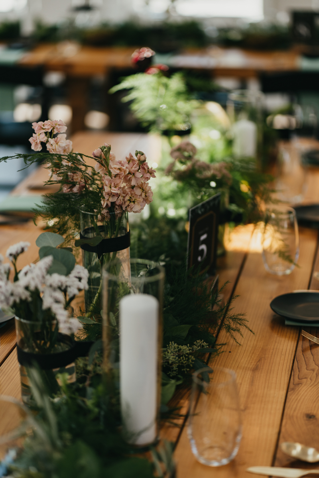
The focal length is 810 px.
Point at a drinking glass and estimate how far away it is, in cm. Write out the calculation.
Location: (214, 416)
Edge pixels: (214, 367), (215, 466)
Apparent span = sqrt((215 - 214)^2 + (466 - 367)^2) = 99 px
Physical span: about 12.3 cm
Distance from the camera = focal length * physical span / apparent span = 810 * 12.3 / 99 = 100.6 cm
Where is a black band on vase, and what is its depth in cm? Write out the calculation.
Location: (54, 357)
Edge pixels: (18, 361), (88, 350)
Apparent span = sqrt((88 - 18)^2 + (361 - 350)^2) = 71 px
Physical span: about 9.6 cm
Distance from the camera = focal length * physical span / apparent span = 810 * 9.6 / 71 = 109.5 cm
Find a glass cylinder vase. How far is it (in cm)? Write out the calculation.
Location: (134, 342)
Edge pixels: (131, 259), (140, 445)
Apparent span = sqrt((140 - 131)^2 + (445 - 259)^2) = 186 px
Physical span: about 23.7 cm
Distance from the camera = focal length * physical span / apparent span = 810 * 23.7 / 186 = 103.2 cm
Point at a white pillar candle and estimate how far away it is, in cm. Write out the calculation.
Location: (139, 365)
Edge pixels: (138, 294), (139, 444)
Apparent span = sqrt((139 - 138)^2 + (444 - 294)^2) = 150 px
Physical span: about 18.8 cm
Distance from the camera = focal length * physical span / apparent span = 810 * 18.8 / 150 = 101.5 cm
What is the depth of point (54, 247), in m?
1.17
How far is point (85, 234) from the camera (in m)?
1.30
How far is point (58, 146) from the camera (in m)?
1.29
